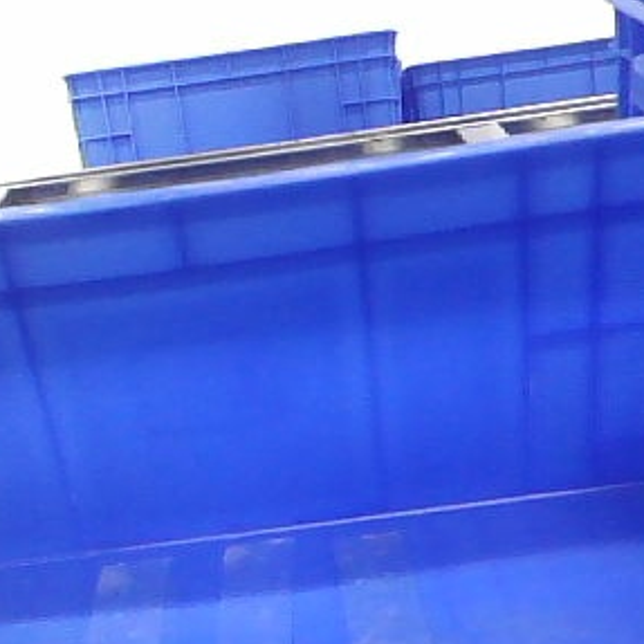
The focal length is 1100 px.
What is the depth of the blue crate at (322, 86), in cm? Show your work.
Physical span ≈ 38.9 cm
Edge pixels: (77, 122), (397, 76)
Span in pixels = √((397 - 77)² + (122 - 76)²) = 323 px
Distance from the camera = focal length · physical span / span in pixels = 1100 · 38.9 / 323 = 132.5 cm
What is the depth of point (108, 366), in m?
0.448
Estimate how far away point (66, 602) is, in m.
0.464
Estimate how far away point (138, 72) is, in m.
1.315
